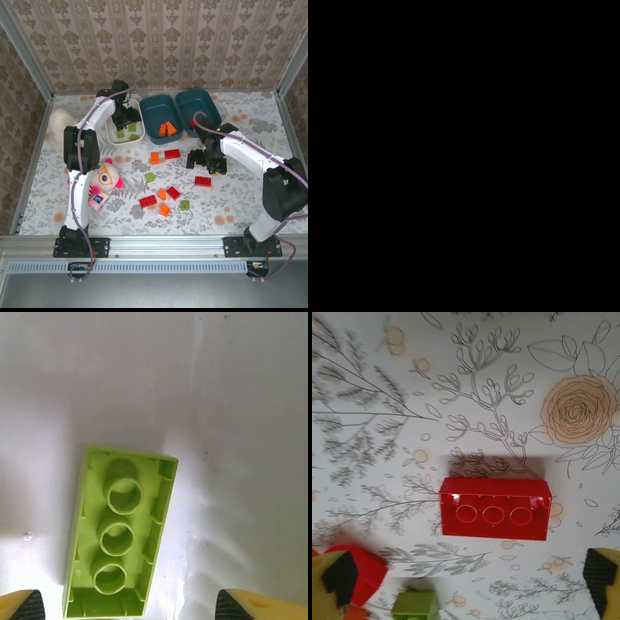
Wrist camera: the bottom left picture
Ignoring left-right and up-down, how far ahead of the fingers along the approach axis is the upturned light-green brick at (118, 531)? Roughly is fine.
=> about 0.02 m
